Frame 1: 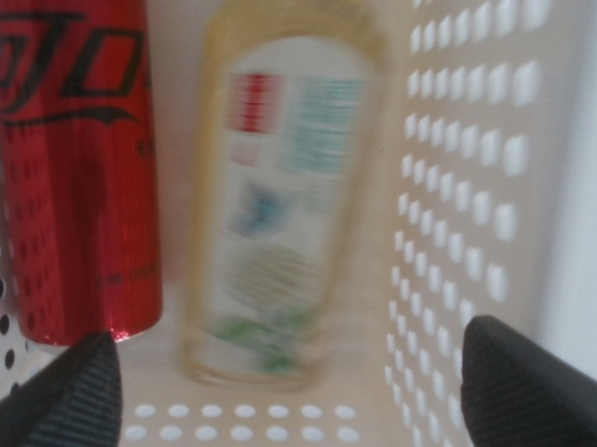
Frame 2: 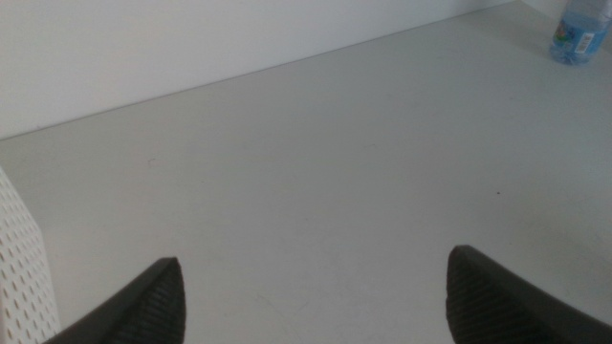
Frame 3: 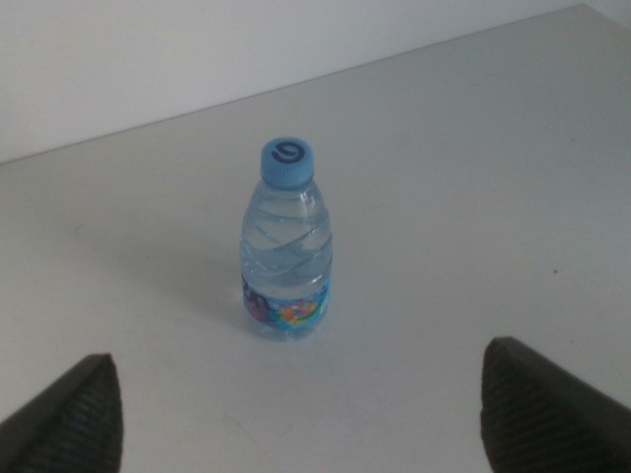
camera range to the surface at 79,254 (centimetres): 50.3
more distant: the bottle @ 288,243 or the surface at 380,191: surface at 380,191
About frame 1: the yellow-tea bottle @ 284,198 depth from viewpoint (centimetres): 21.3
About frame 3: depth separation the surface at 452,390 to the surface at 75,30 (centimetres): 9.2
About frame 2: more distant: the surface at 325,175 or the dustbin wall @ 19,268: surface at 325,175
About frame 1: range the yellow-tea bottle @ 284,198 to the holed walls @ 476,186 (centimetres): 7.1
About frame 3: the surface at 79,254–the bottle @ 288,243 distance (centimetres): 23.5
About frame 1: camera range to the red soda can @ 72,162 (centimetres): 19.0
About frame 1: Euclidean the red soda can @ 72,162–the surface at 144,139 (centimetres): 2.8
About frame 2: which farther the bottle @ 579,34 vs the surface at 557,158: bottle @ 579,34
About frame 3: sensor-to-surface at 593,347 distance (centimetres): 44.7
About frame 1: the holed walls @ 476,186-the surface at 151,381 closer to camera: holed walls @ 476,186
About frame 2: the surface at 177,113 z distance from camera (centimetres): 58.9
